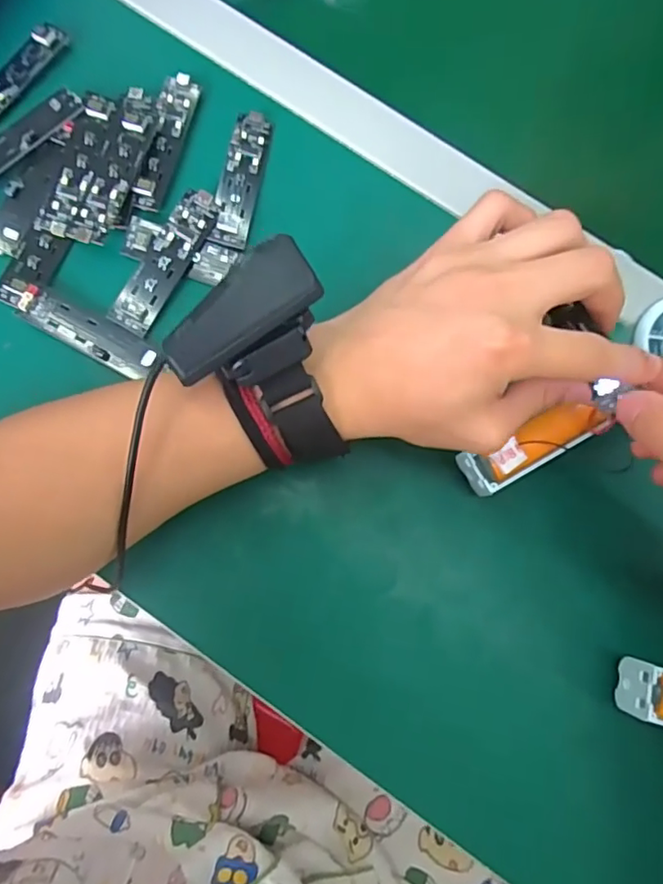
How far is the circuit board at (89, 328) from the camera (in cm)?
33.0
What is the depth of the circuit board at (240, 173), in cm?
35.0
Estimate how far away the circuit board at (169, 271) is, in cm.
33.2
